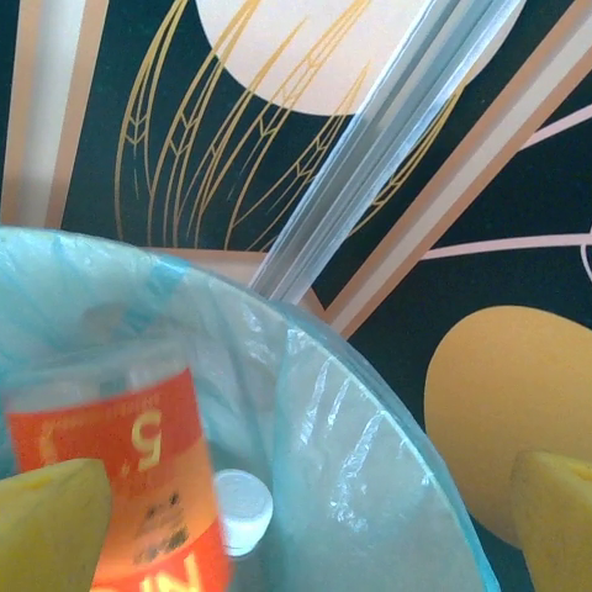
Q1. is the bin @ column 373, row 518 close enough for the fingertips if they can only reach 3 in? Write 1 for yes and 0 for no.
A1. 0

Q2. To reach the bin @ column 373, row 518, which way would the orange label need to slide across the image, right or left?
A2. Right

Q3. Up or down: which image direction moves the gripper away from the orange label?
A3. Up

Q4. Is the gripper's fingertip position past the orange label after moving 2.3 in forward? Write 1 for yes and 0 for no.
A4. 1

